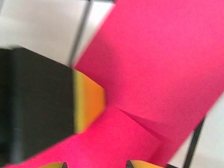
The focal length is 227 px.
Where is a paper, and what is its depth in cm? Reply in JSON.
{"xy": [178, 53], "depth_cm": 14.5}
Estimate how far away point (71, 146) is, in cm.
16.7
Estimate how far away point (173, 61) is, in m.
0.14
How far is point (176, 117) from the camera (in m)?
0.14
